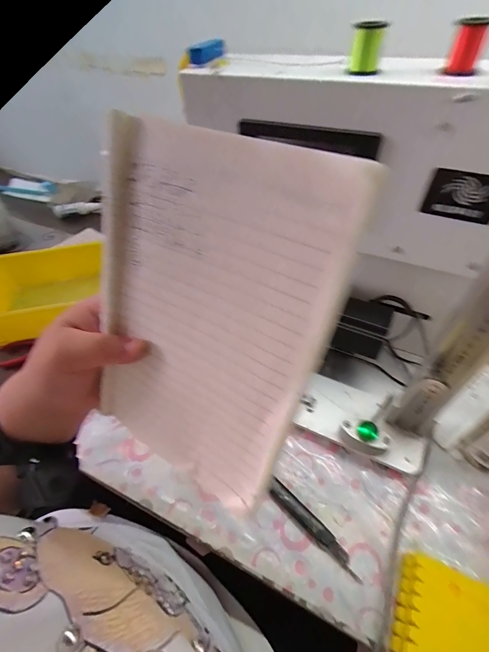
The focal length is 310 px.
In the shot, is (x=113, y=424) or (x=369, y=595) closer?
(x=369, y=595)

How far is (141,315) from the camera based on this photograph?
0.20m

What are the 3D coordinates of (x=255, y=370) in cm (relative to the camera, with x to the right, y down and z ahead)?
(0.6, 2.4, 16.7)

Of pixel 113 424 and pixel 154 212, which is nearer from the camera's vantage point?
pixel 154 212

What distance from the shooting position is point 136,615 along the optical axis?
0.21 meters

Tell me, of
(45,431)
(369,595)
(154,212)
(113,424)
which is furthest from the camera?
(113,424)

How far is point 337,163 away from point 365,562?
384mm

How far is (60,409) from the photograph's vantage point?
0.764ft

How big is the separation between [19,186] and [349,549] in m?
1.15

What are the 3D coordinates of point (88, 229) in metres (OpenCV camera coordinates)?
(-0.389, -0.242, 0.781)

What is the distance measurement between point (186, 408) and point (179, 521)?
0.23 metres

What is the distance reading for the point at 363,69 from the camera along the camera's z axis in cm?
25.8

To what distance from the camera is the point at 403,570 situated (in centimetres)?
31.2

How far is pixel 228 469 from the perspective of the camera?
19.2cm

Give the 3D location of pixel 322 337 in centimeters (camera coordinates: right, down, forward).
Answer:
(3.6, 0.6, 14.6)

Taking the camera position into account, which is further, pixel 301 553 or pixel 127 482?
pixel 127 482

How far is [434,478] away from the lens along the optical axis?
14.64 inches

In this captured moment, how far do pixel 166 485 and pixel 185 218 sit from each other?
1.101 feet

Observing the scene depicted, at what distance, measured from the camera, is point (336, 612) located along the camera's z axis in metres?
0.30

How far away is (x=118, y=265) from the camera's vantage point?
0.632 ft

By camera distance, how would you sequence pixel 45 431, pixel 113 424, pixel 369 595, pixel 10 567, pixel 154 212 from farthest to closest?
pixel 113 424, pixel 369 595, pixel 45 431, pixel 10 567, pixel 154 212

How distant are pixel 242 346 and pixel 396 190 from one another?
23.2 centimetres

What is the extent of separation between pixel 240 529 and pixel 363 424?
0.596 feet
